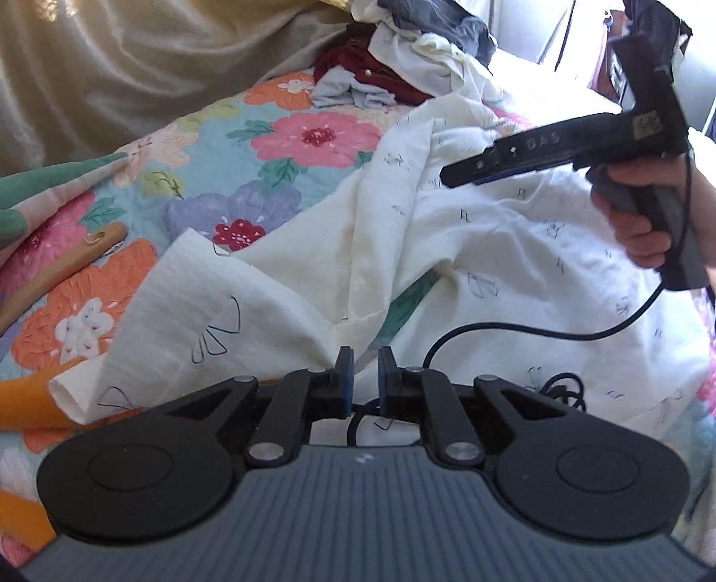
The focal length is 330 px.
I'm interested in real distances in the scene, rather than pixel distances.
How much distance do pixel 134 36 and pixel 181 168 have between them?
37.9 centimetres

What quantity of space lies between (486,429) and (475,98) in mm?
508

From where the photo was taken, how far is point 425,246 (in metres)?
0.253

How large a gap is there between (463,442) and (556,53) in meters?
1.723

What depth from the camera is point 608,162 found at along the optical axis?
6.51 inches

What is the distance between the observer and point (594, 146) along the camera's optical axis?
0.152 metres

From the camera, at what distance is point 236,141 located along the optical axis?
1.207 feet

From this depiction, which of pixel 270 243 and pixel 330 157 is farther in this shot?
pixel 330 157

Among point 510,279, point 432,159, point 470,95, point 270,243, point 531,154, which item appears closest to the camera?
point 531,154

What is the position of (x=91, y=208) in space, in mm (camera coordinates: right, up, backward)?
(-284, 72, -260)

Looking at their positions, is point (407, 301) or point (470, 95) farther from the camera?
point (470, 95)

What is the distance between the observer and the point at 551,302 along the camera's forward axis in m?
0.238

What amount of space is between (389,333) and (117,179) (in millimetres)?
338

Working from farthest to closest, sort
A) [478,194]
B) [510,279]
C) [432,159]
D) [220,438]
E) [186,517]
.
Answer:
[432,159] → [478,194] → [510,279] → [220,438] → [186,517]

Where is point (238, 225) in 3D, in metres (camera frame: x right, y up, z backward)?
(-0.105, 0.044, -0.271)

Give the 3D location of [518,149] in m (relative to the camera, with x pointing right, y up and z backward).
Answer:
(0.099, 0.080, -0.182)

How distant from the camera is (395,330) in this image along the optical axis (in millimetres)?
221

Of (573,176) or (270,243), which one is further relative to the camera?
(573,176)

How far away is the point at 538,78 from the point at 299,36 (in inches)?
26.39

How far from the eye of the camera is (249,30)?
51.8 centimetres

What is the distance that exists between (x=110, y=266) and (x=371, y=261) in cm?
21.6

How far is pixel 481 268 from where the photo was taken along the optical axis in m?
0.253

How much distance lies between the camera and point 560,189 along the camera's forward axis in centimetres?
30.3
